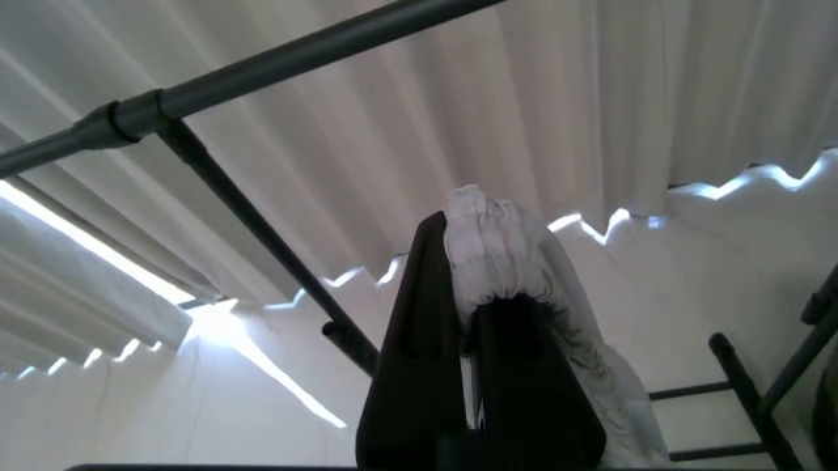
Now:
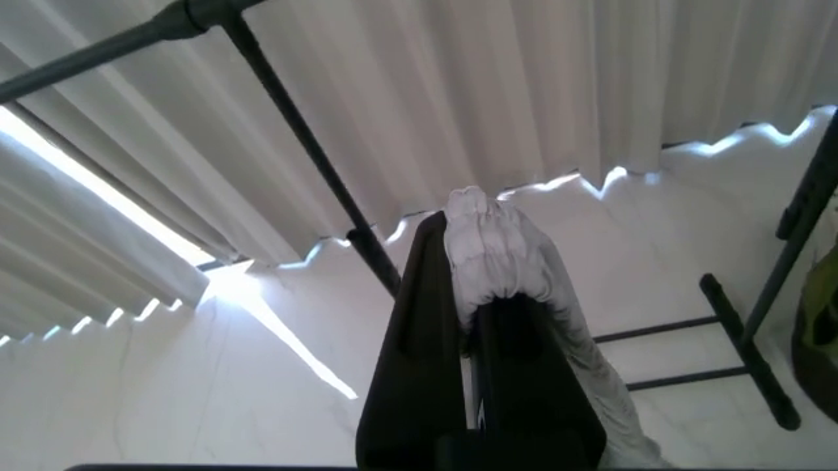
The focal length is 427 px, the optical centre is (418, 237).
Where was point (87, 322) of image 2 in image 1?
[63, 362]
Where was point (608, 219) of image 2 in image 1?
[610, 266]
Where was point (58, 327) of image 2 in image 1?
[32, 368]
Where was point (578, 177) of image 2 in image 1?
[578, 220]
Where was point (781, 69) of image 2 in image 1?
[792, 114]
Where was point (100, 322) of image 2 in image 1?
[77, 363]
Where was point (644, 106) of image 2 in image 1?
[649, 151]
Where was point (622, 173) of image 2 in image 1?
[625, 216]
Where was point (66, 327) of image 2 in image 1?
[41, 368]
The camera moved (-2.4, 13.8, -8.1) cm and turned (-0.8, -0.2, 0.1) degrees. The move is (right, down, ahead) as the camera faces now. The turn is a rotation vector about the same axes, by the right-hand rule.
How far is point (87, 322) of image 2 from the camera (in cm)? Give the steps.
In image 1: (63, 362)
Lens distortion: small
Corrected for the turn = (63, 362) rotated by (0.8, 0.2, -0.1) degrees = (67, 356)
Parallax in y = 356 - 322 = 34 px
Pixels from centre = 356 - 237 = 119 px
Depth = (focal length * move down - pixels from centre * move ahead) / parallax = (427 * 13.8 - 119 * (-8.1)) / 34 = (5892.6 - (-963.9)) / 34 = 6856.5 / 34 = 201.7 cm
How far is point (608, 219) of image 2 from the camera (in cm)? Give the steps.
In image 1: (610, 266)
Lens distortion: small
Corrected for the turn = (610, 266) rotated by (0.8, 0.2, -0.1) degrees = (612, 260)
Parallax in y = 260 - 219 = 41 px
Pixels from centre = 260 - 237 = 23 px
Depth = (focal length * move down - pixels from centre * move ahead) / parallax = (427 * 13.8 - 23 * (-8.1)) / 41 = (5892.6 - (-186.3)) / 41 = 6078.9 / 41 = 148.3 cm
